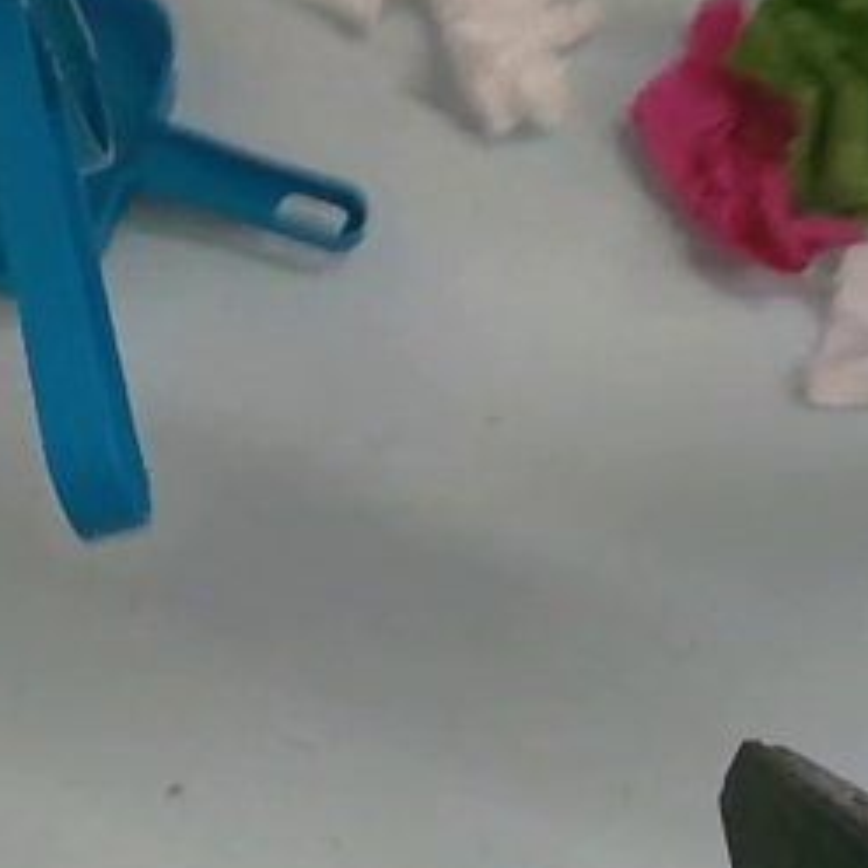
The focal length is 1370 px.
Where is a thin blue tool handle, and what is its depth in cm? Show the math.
Location: (190, 166)
Endpoints: (140, 152), (362, 226)
Span in pixels = √((362 − 140)² + (226 − 152)²) = 234 px
True span ≈ 7.4 cm
Depth = focal length × true span / span in pixels = 1370 × 7.4 / 234 = 43.3 cm
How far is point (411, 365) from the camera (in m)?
0.413
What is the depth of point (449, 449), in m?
0.405
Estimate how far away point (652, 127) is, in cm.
42.1
